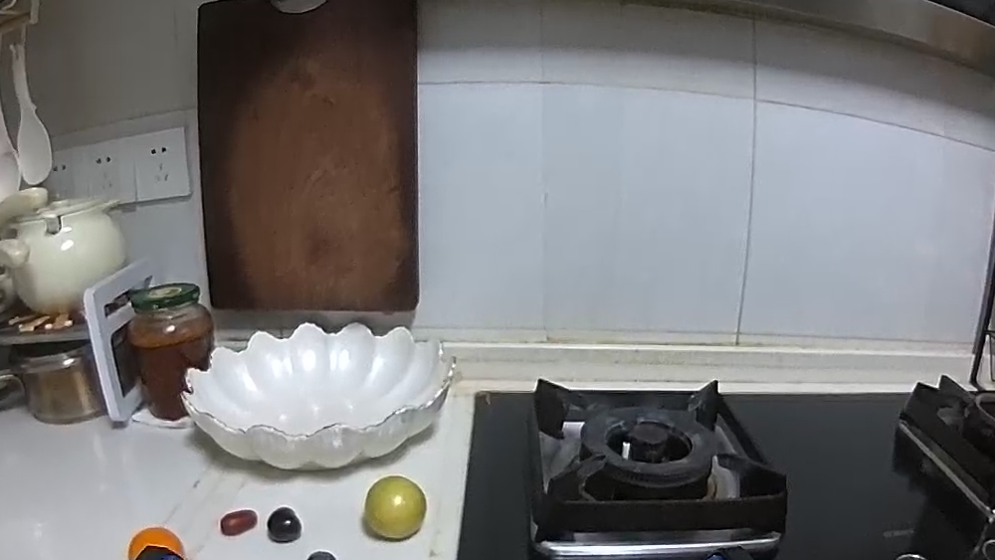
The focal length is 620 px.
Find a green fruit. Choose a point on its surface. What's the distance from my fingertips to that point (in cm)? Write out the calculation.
Where the fingertips would meet: at (447, 535), depth: about 12.9 cm
Green fruit: at (393, 510), depth: about 45.3 cm
Ahead = object depth - fingertip depth = 45.3 - 12.9 = 32.4 cm
Right of the fingertips: about -3.8 cm
Down from the fingertips: about 7.3 cm
Distance = sqrt(ahead^2 + right^2 + down^2) = sqrt(32.4^2 + (-3.8)^2 + 7.3^2) = 33.4 cm
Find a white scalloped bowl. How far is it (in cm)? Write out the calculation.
Pixel: (315, 398)
Edge pixels: (186, 401), (447, 390)
Size in pixels = sqrt((447 - 186)^2 + (401 - 390)^2) = 261 px
True size: about 27.2 cm
Distance from the camera = focal length * true size / size in pixels = 620 * 27.2 / 261 = 64.6 cm
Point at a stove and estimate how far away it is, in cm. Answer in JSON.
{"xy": [880, 551], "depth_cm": 39.4}
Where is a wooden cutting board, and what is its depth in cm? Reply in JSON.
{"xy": [304, 102], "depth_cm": 64.0}
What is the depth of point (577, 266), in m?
0.712
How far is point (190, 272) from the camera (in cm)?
76.2
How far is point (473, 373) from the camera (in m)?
0.761
